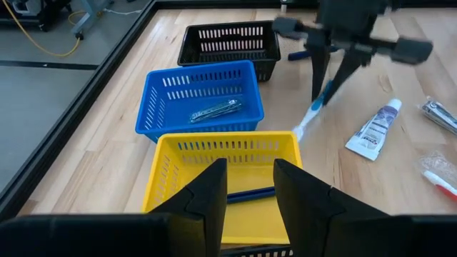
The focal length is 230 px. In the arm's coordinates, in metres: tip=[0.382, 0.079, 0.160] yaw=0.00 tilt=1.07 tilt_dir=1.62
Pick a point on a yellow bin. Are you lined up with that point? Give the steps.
Yellow bin: at (222, 145)
Spot straight below the gripper: (255, 241)
Offset right in the picture ≈ -0.031 m
Offset up in the picture ≈ 0.106 m
Picture right, in the arm's axes = (cos(yaw), sin(yaw)) = (cos(0.00), sin(0.00)) = (1.000, 0.000)
Picture up, in the arm's axes = (-sin(yaw), cos(yaw)) = (0.000, 1.000)
Move = offset right × picture right + offset up × picture up = -0.031 × (1.000, 0.000) + 0.106 × (0.000, 1.000) = (-0.031, 0.106) m
New position = tip + move = (0.382, 0.079) + (-0.031, 0.106) = (0.351, 0.185) m
Distance to move = √((-0.031)² + 0.106²) = 0.110 m
Lined up (within 0.02 m)? 0.110 ≥ 0.02, so no
